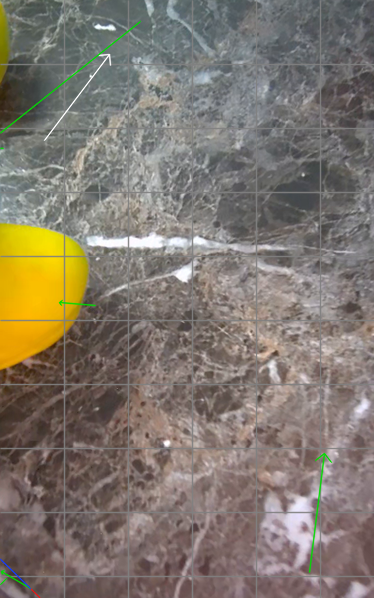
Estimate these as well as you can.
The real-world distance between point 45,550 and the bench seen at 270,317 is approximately 0.122 m.
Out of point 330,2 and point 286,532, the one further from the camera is point 330,2.
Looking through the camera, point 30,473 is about 0.116 m away.
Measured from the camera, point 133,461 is 0.126 m away.
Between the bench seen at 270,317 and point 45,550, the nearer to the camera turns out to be point 45,550.
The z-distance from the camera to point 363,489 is 0.146 m.
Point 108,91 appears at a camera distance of 0.161 m.
